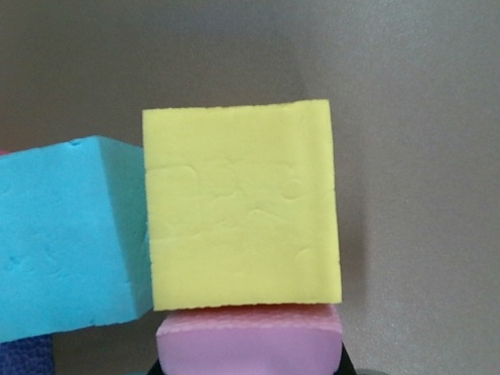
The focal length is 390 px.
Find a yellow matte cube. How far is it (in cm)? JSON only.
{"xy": [239, 181], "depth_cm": 12.1}
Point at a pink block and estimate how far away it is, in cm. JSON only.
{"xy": [248, 369], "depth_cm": 11.9}
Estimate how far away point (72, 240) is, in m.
0.124
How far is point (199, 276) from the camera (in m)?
0.121
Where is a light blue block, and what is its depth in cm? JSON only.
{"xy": [53, 243], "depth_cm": 12.5}
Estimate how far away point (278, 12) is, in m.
0.178
